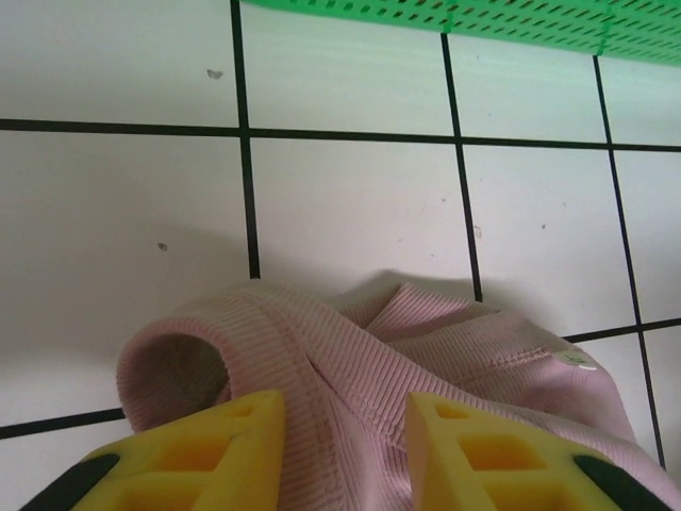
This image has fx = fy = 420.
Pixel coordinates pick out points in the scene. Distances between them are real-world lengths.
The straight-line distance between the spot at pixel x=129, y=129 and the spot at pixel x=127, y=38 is 35 millimeters.
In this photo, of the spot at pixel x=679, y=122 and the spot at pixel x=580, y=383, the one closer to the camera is the spot at pixel x=580, y=383.
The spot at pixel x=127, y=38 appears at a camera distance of 156 millimeters.
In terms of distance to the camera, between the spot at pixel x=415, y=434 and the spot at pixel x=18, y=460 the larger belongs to the spot at pixel x=18, y=460.
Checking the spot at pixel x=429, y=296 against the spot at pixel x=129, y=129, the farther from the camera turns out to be the spot at pixel x=429, y=296.
